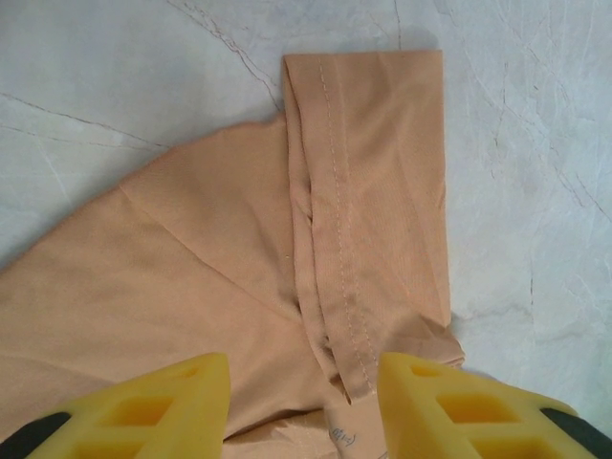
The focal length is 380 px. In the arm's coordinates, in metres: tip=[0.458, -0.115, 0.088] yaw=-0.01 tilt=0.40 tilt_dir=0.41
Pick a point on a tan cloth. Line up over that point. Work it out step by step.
Tan cloth: at (279, 244)
Going straight down, the gripper lands at: (243, 276)
Error right in the image ≈ 0.015 m
Error up in the image ≈ 0.011 m
Image right, in the arm's axes = (cos(yaw), sin(yaw)) = (cos(-0.01), sin(-0.01)) = (1.000, -0.010)
Image up, in the arm's axes = (-sin(yaw), cos(yaw)) = (0.010, 1.000)
Move = error right · image right + error up · image up = 0.015 · (1.000, -0.010) + 0.011 · (0.010, 1.000) = (0.015, 0.011) m
Target = tip + move = (0.458, -0.115) + (0.015, 0.011) = (0.473, -0.104) m
Length of the move = √(0.015² + 0.011²) = 0.019 m
Lined up before moving (within 0.02 m)? 0.019 < 0.02, so yes
